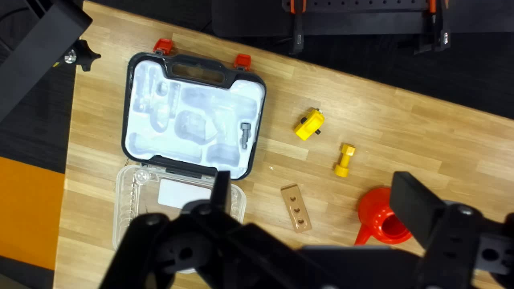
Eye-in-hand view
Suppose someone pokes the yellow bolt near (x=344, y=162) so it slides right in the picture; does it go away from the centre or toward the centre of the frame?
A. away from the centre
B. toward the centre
A. away from the centre
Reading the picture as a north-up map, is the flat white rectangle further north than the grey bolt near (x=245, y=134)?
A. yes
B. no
B. no
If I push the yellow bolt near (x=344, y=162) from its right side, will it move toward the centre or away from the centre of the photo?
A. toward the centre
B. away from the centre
A. toward the centre
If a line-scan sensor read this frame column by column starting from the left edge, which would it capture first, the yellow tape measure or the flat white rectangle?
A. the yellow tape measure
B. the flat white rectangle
B. the flat white rectangle
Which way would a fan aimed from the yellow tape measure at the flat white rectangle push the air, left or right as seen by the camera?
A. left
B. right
A. left
